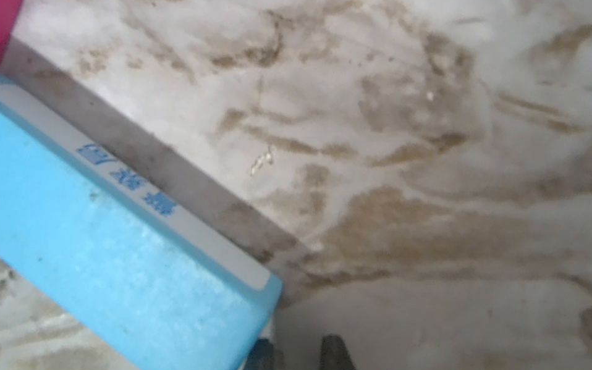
If I'm looking through this camera, how far away is the surface at (254, 237)? [inches] Just the number.
4
camera to the surface at (446, 173) distance pls
[inches] Just the number.
4
What distance is the surface at (328, 318) from the camera at? [inches] Just the number.
4
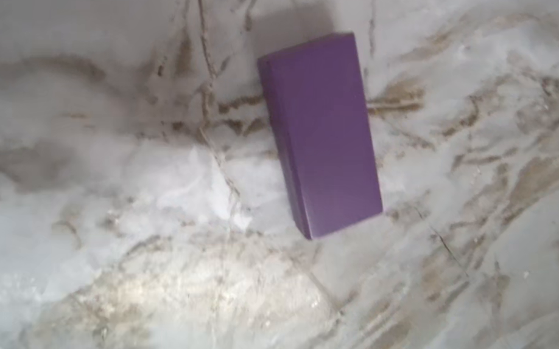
If I'm looking through this camera, how far away is the surface at (505, 225)? [inches] Just the number.
8
camera to the surface at (379, 7) distance pls
[inches] Just the number.
6
What distance is the surface at (335, 99) from the camera at? [inches] Just the number.
5
